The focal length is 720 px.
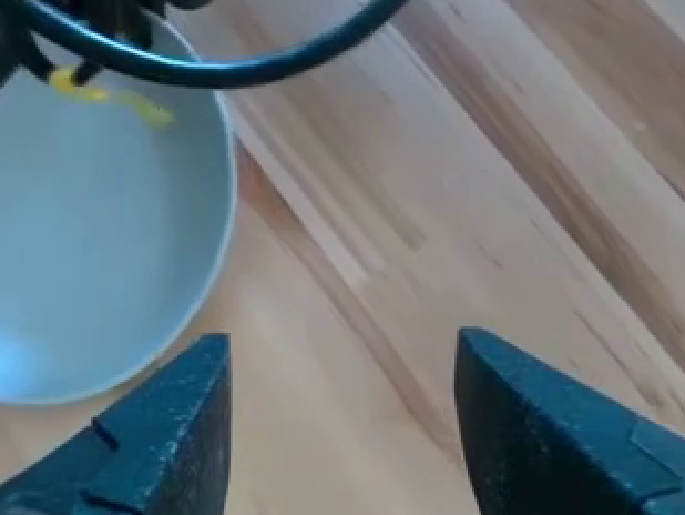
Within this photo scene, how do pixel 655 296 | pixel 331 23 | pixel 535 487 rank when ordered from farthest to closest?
pixel 331 23 > pixel 655 296 > pixel 535 487

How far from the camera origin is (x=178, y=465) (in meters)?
0.07

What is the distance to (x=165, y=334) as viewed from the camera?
0.31 meters

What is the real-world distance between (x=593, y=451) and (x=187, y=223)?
11.00 inches

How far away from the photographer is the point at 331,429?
31.6 cm

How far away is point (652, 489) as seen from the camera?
65 millimetres

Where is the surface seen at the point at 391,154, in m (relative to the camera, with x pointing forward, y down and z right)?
(0.326, -0.047, 0.021)

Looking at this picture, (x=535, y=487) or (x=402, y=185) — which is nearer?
(x=535, y=487)

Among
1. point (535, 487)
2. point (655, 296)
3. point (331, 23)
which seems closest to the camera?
point (535, 487)

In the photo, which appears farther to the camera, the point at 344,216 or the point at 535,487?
the point at 344,216

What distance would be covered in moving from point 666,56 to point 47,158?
0.29 meters

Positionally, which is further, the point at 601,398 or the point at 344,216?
the point at 344,216

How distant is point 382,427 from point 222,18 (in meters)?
0.21

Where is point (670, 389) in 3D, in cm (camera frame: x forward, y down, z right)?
(29.9, 5.2, 13.0)

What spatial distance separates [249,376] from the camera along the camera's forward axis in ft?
1.06

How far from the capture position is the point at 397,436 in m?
0.31

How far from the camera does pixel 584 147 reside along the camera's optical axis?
12.37 inches

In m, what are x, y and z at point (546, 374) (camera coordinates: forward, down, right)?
(0.092, 0.014, 0.025)

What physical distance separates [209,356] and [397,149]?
244 mm

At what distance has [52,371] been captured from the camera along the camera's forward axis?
0.32m

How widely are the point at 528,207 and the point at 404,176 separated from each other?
5.5 centimetres

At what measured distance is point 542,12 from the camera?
1.059 feet

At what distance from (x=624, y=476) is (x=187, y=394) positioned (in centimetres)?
4.5
